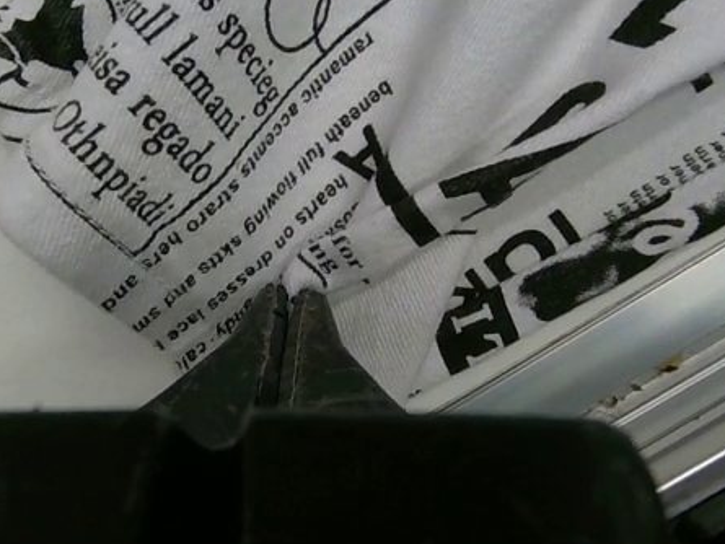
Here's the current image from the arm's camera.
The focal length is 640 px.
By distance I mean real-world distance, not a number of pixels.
So how far is the point at <505, 342> from the point at <240, 308>? Round it.
Around 0.07m

Where along the depth axis is the point at <406, 92>, counting from the camera? Round it.
Around 0.14m

Along the viewing direction, how far away is the point at <558, 365>? Round it.
Around 0.17m

The point at <406, 92> from the point at <558, 365>, distance? Round it.
Around 0.08m

How far does the point at <505, 342> lie from the point of view of this shot? Round it.
Around 0.16m

Tell me if the point at <564, 293> is beyond 0.09m from the camera. Yes or no?
Yes

Estimate the camera's range to the point at <558, 103>. Round it.
Around 0.15m

Is the point at <240, 308> in excess of 0.4m from the lens? Yes or no?
No

